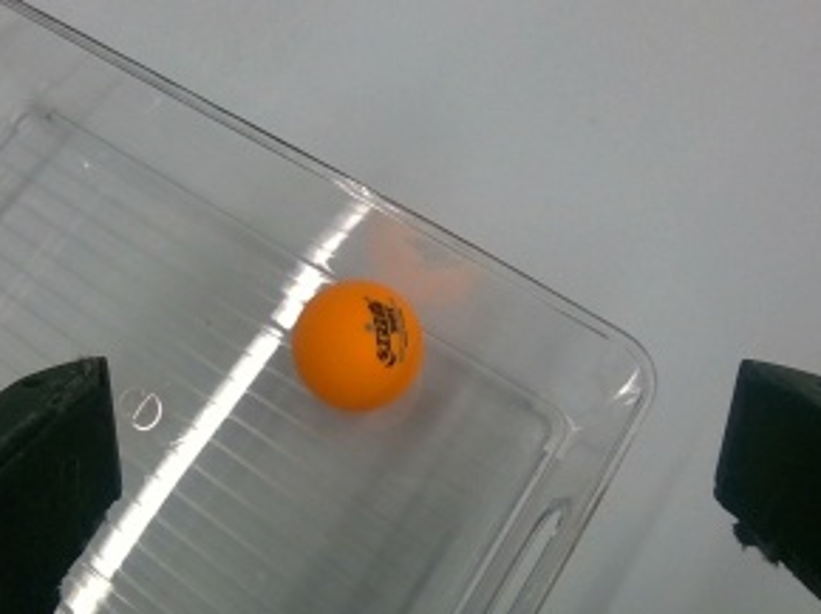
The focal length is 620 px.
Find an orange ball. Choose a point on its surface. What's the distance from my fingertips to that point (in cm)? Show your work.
Where the fingertips would meet: pixel (414, 380), depth ≈ 11.4 cm
Orange ball: pixel (355, 332), depth ≈ 17.4 cm
Forward = object depth - fingertip depth = 17.4 - 11.4 = 6.0 cm
Right of the fingertips ≈ -1.2 cm
Down from the fingertips ≈ -1.0 cm
Distance = √(forward² + right² + down²) = √(6.0² + (-1.2)² + (-1.0)²) = 6.2 cm
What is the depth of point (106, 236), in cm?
24.1
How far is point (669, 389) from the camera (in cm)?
20.7
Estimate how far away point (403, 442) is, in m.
0.209
